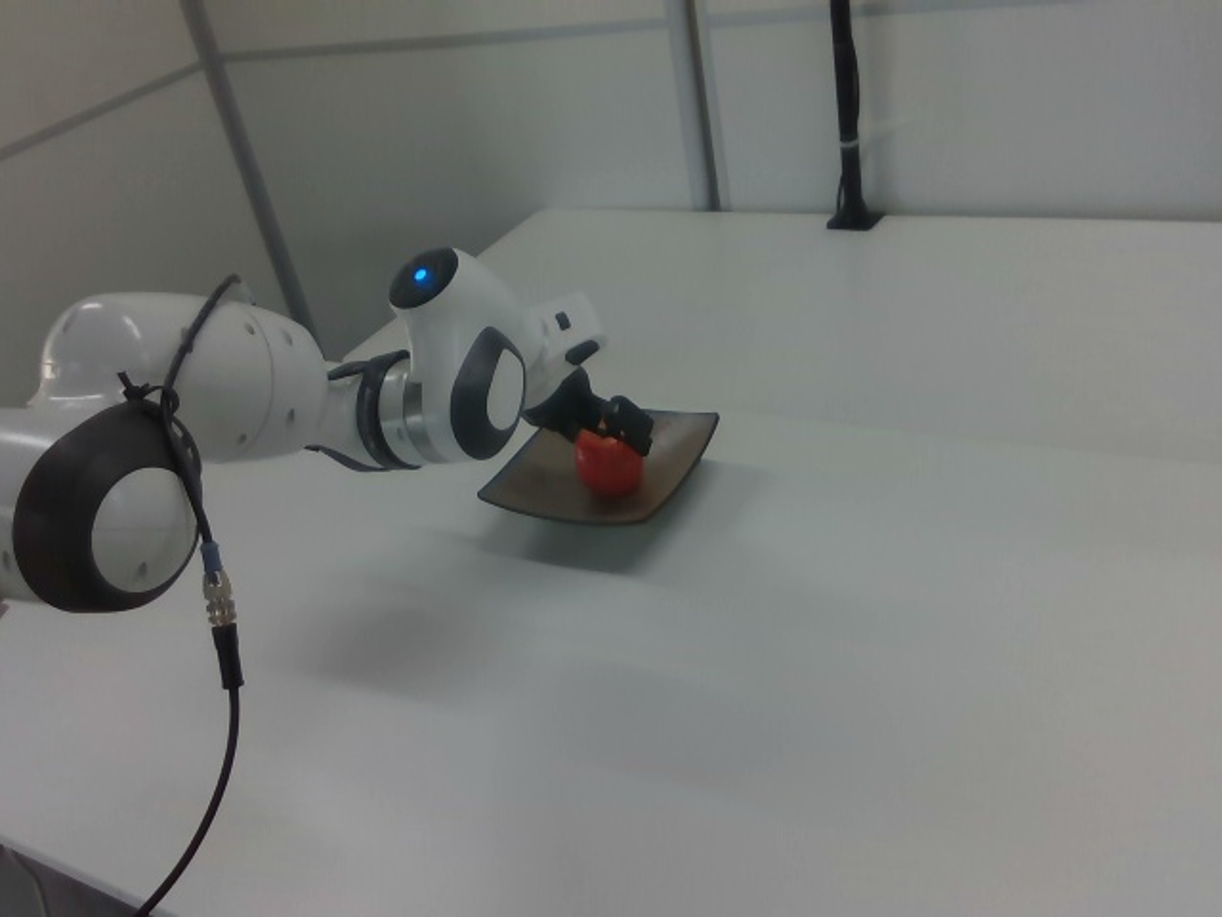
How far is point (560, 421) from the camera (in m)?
1.13
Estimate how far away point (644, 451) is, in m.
1.22
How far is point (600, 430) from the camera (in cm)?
117.2
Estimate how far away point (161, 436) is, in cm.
64.5
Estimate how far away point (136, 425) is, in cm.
63.5
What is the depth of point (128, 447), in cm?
61.8
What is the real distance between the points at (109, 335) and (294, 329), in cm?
13.4
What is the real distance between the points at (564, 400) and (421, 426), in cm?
19.0
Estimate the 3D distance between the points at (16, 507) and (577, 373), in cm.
60.6
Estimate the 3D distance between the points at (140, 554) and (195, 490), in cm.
5.6
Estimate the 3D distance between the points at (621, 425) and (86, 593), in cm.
61.3
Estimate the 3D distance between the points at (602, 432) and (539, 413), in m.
0.08
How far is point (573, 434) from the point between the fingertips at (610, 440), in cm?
4.3
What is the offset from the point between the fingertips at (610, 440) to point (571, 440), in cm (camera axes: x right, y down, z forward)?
-4.2, 0.0, 1.5
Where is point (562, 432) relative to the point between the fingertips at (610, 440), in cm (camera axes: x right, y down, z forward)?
-5.1, -0.8, -0.1
